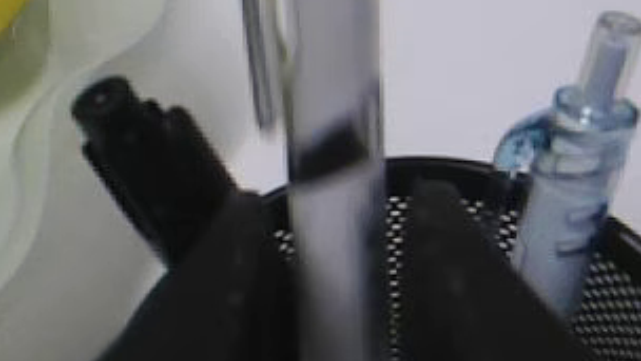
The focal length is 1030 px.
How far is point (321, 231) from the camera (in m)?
0.109
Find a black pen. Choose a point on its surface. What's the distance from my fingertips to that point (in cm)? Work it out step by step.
Where the fingertips would meet: pixel (340, 274), depth: about 12.1 cm
Black pen: pixel (146, 140), depth: about 12.7 cm
Forward = object depth - fingertip depth = 12.7 - 12.1 = 0.6 cm
Right of the fingertips: about -2.4 cm
Down from the fingertips: about -1.5 cm
Total distance = sqrt(forward^2 + right^2 + down^2) = sqrt(0.6^2 + (-2.4)^2 + (-1.5)^2) = 2.9 cm
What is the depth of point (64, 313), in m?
0.231
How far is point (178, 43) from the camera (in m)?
0.300
